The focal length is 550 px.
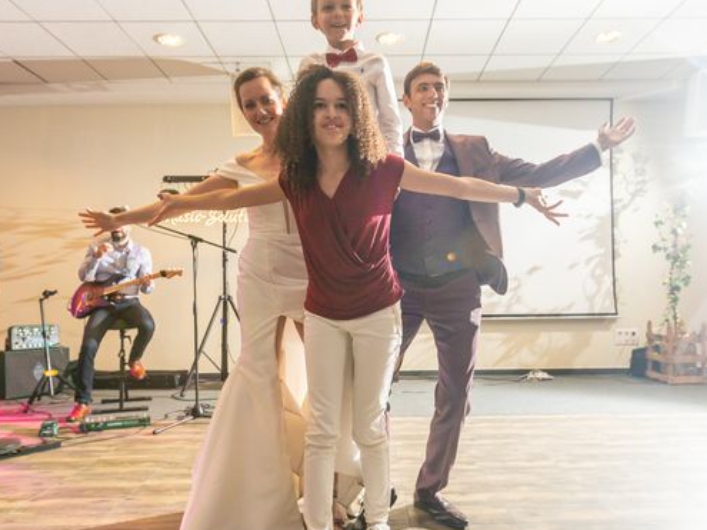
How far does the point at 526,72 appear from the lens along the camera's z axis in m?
5.71

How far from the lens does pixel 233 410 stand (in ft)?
6.16

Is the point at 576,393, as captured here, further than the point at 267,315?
Yes

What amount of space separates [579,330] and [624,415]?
214 centimetres

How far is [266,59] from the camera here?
5.44 m

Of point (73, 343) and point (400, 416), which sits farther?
point (73, 343)

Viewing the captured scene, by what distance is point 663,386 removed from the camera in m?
5.06

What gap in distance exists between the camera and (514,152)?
6078 millimetres

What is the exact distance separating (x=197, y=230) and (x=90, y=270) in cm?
175

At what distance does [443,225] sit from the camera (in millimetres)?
2143

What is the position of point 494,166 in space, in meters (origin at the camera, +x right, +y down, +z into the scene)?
(0.56, -0.39, 2.20)

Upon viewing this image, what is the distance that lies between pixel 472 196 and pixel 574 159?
602 mm

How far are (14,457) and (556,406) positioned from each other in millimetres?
3662

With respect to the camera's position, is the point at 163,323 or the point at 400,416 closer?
the point at 400,416

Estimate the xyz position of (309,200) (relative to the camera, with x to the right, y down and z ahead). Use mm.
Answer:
(-125, -183, 1615)

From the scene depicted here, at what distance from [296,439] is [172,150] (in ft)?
16.6

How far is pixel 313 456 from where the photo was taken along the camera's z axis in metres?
1.58

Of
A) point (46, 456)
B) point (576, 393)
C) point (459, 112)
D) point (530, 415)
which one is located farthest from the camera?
point (459, 112)

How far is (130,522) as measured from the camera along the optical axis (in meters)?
2.17

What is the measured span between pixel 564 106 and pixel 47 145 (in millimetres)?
5710

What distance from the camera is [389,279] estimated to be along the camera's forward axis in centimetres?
167

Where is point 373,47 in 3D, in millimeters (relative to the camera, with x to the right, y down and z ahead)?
(195, -2027, 5318)

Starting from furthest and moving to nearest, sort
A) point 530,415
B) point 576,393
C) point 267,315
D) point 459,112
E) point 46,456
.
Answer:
point 459,112, point 576,393, point 530,415, point 46,456, point 267,315
